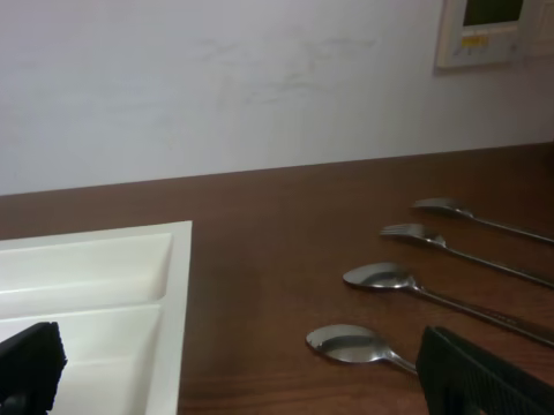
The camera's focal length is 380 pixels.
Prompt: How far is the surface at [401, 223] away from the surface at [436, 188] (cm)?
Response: From the surface at [401, 223] to the surface at [436, 188] it is 11.8 centimeters.

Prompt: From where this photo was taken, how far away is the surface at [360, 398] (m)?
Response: The camera sees the surface at [360, 398] at a depth of 0.276 meters.

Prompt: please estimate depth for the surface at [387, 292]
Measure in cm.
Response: The surface at [387, 292] appears at a camera distance of 37.3 centimeters.

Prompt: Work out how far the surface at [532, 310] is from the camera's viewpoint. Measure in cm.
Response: Relative to the camera, the surface at [532, 310] sits at a depth of 34.9 centimeters.

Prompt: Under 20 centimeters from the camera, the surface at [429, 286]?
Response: nope

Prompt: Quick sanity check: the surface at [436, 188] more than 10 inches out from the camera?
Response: yep

